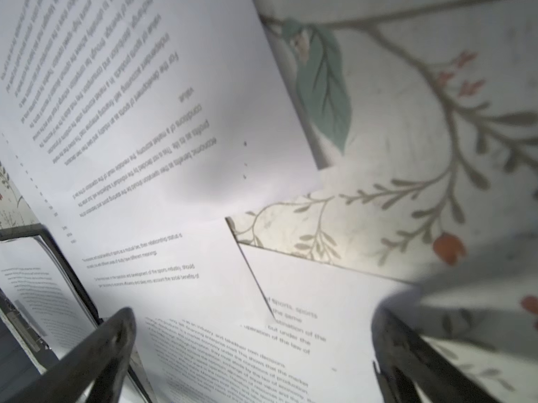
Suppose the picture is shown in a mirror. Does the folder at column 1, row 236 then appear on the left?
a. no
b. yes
a.
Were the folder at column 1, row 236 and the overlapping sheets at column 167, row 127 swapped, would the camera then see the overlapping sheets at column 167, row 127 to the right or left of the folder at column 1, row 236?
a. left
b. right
a.
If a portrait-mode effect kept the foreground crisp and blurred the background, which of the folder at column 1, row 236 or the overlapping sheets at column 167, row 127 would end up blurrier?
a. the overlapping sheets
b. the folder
b.
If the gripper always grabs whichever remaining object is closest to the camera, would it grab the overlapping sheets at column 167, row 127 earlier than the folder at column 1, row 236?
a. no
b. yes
b.
